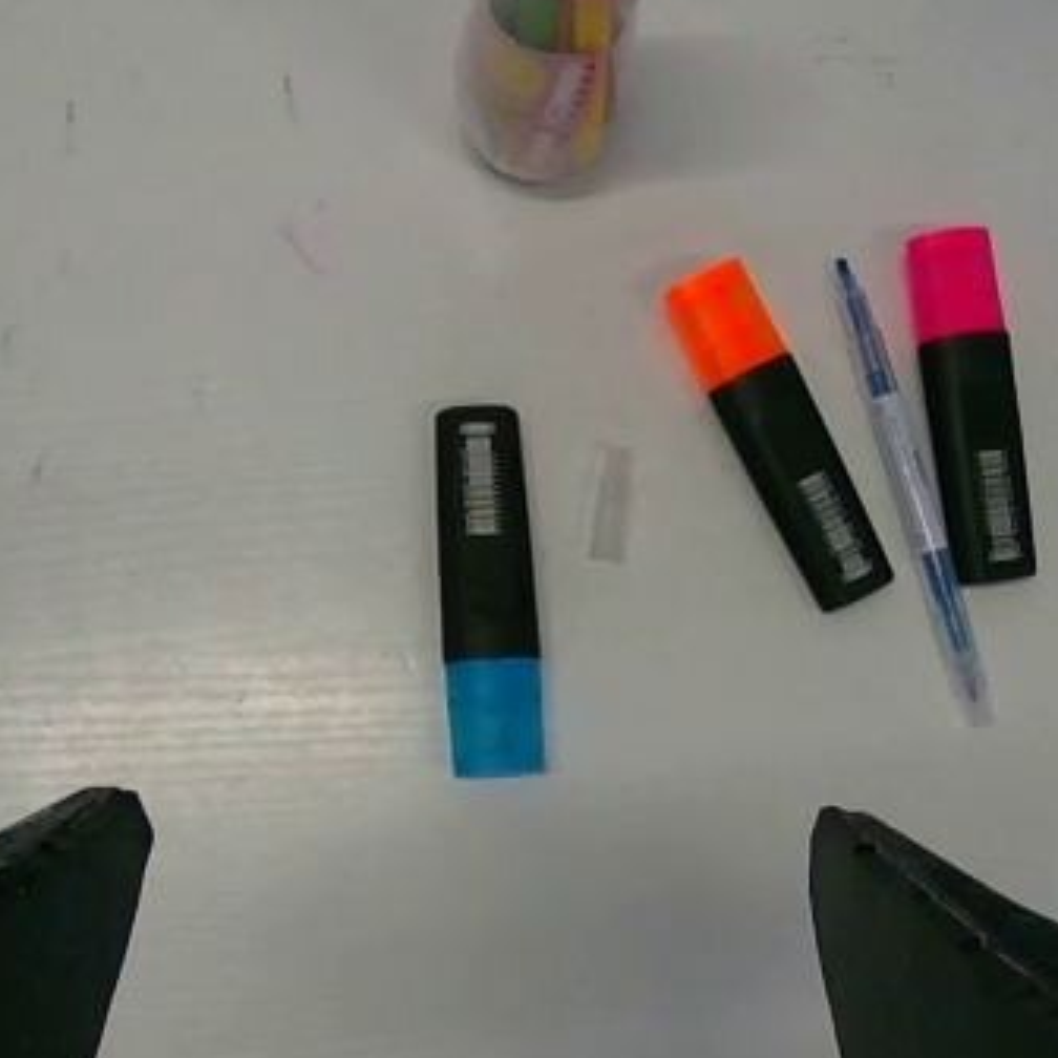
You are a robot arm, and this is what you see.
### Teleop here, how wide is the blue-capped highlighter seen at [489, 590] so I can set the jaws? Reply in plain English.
In reality, the blue-capped highlighter seen at [489, 590] is 0.027 m wide.

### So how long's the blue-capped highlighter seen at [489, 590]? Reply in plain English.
A ruler laid along the blue-capped highlighter seen at [489, 590] would read about 0.104 m.

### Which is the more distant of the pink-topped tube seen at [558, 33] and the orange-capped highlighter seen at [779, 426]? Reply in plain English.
Comparing the pink-topped tube seen at [558, 33] with the orange-capped highlighter seen at [779, 426], the object at greater depth is the orange-capped highlighter.

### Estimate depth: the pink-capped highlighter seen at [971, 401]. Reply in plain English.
The camera sees the pink-capped highlighter seen at [971, 401] at a depth of 0.358 m.

